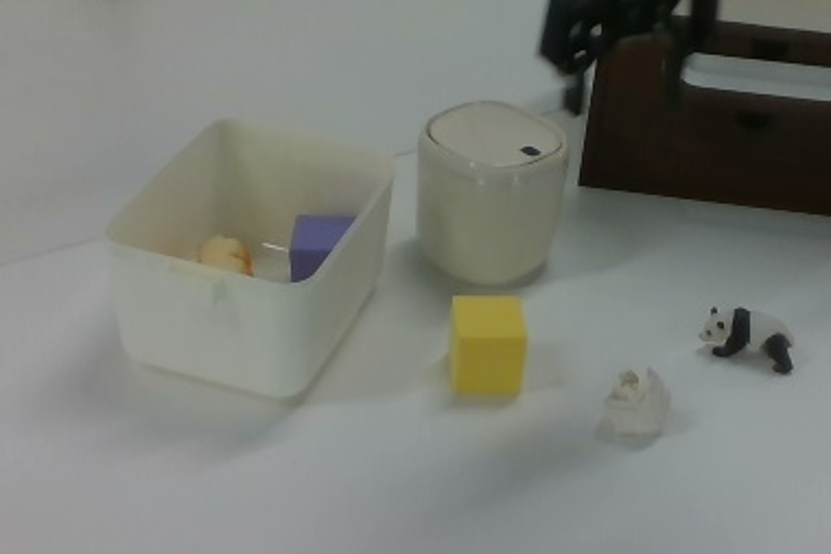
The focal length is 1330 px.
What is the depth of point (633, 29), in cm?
101.9
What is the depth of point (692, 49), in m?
1.056
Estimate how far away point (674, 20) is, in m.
1.026
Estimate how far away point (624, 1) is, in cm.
100.0
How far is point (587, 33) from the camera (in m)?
1.016
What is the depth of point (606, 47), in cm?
100.8
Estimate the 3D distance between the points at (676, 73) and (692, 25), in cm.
4.1
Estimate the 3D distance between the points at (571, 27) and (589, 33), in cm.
3.0
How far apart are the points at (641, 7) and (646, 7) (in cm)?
0.4
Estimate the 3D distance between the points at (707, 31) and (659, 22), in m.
0.049
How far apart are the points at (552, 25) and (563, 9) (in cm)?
1.9
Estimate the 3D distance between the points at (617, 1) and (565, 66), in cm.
6.2
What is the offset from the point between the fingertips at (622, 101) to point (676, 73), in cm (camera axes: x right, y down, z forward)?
4.4, -2.3, -0.1
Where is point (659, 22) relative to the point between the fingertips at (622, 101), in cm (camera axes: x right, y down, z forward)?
2.4, -5.6, -4.1
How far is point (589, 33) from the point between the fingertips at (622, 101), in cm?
7.7
